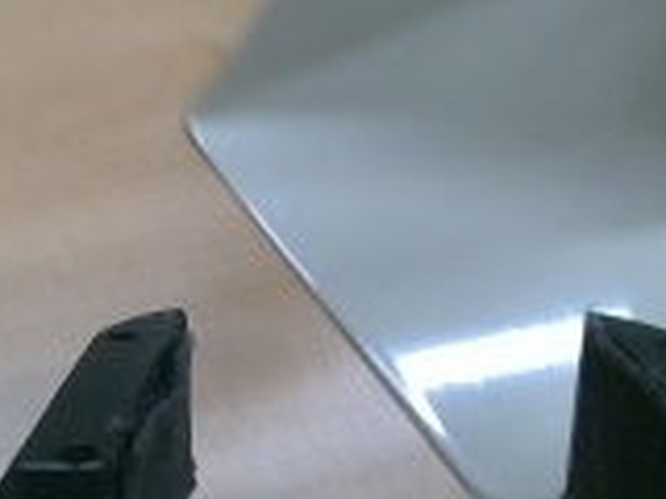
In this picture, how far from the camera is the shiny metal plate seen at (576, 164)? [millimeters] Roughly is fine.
165 millimetres
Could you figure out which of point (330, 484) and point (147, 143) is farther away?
point (147, 143)
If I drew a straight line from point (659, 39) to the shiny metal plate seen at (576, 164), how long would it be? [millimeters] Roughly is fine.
42 millimetres
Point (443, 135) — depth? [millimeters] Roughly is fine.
163 millimetres
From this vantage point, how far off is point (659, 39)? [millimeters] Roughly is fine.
188 millimetres
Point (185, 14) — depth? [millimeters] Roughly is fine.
170 millimetres
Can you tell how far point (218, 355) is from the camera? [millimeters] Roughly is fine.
132 millimetres
